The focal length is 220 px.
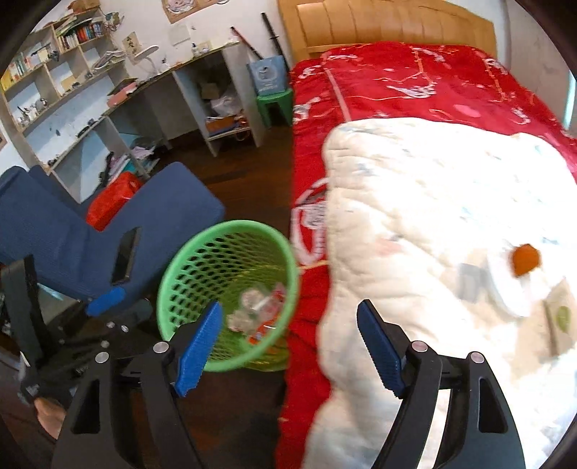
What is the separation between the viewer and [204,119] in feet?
4.215

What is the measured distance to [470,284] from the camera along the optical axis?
0.160m

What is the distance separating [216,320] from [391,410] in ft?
0.505

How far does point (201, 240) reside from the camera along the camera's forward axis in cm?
41.3

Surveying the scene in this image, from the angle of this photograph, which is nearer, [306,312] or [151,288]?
[306,312]

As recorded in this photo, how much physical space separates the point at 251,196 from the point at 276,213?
200 mm

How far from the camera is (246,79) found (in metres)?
1.160

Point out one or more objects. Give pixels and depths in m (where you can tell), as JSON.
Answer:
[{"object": "packet", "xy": [558, 318]}, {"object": "white quilt", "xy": [432, 216], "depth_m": 0.212}]

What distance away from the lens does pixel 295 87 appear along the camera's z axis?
883 mm

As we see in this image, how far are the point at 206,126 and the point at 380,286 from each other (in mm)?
1557

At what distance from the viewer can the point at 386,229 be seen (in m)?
0.222

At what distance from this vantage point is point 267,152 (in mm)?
1348

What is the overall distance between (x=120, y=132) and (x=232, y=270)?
77.73 inches

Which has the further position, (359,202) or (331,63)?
(331,63)

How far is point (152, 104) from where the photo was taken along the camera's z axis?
1.458m

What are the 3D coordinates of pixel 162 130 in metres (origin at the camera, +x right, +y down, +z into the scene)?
(-1.240, -1.135, 1.717)

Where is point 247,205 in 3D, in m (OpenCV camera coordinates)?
(-0.206, -0.205, 1.120)

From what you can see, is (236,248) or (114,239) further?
(114,239)
